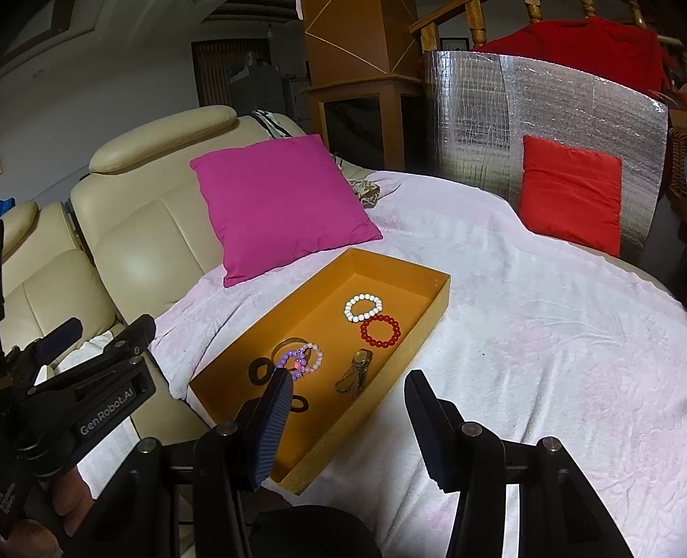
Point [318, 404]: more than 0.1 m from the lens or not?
yep
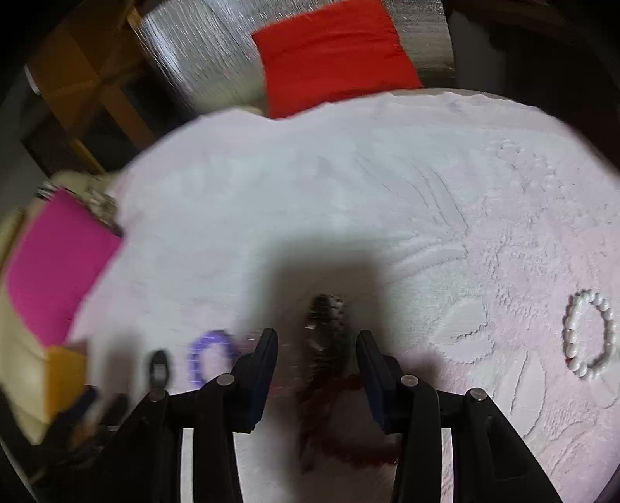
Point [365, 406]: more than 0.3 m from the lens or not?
nope
